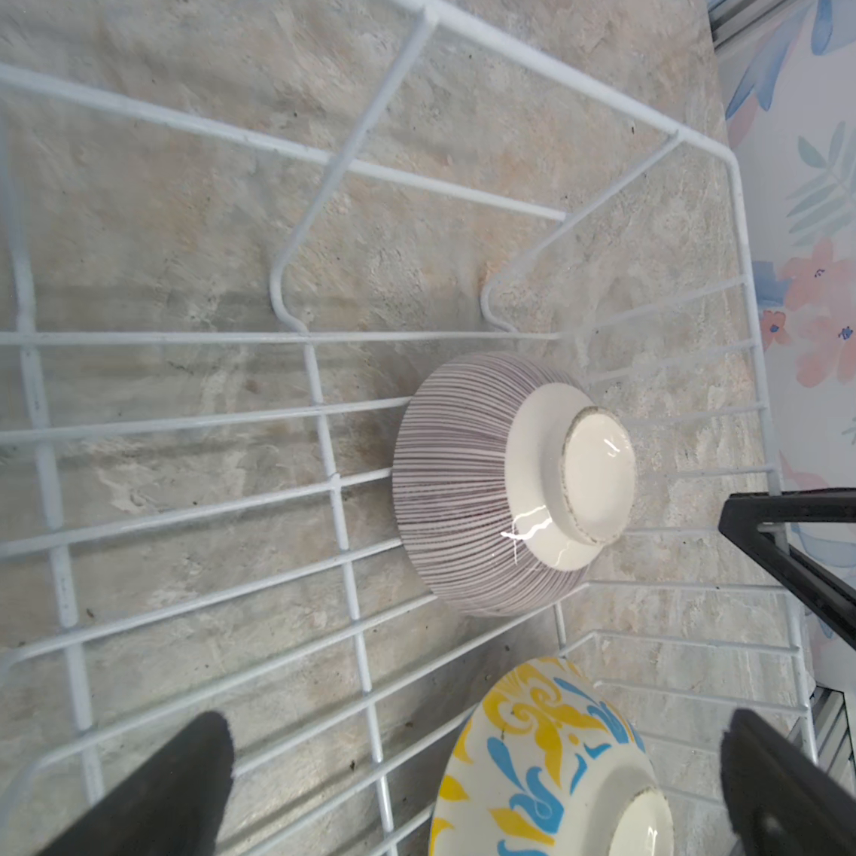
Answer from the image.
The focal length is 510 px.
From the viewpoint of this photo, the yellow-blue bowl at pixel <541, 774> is 18.7cm away.
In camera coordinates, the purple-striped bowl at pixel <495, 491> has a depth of 18.0cm.
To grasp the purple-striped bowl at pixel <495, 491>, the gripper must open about 9.1cm.
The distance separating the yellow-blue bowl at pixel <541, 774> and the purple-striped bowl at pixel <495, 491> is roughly 10.0cm.
